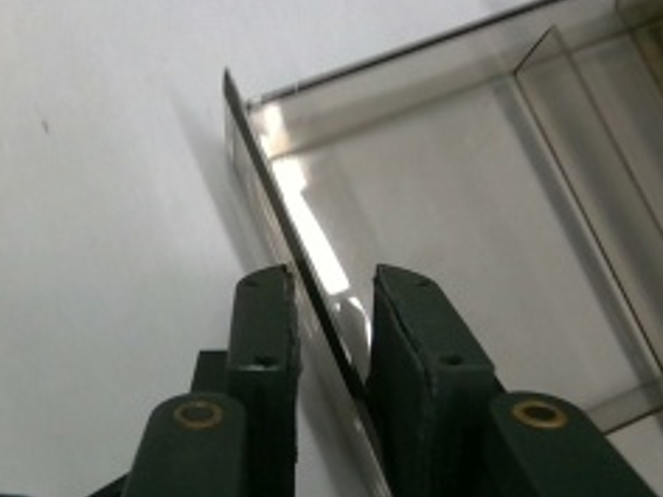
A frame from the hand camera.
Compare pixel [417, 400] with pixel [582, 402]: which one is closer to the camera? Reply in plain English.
Pixel [417, 400] and pixel [582, 402] differ in depth, and the closer of them is pixel [417, 400].
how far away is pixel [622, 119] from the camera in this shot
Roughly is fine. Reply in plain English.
Pixel [622, 119] sits 14 cm from the camera.
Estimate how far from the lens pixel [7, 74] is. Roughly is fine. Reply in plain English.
The range from the camera to pixel [7, 74] is 12 cm.
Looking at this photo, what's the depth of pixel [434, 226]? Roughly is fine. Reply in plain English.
From the viewpoint of this photo, pixel [434, 226] is 13 cm away.
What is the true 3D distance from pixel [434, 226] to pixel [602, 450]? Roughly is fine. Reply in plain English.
The vector from pixel [434, 226] to pixel [602, 450] has a length of 7 cm.
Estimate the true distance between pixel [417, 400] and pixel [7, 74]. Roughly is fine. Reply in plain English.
The distance from pixel [417, 400] to pixel [7, 74] is 11 cm.
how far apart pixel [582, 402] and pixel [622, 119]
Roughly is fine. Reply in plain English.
The segment joining pixel [582, 402] and pixel [622, 119] has a length of 6 cm.
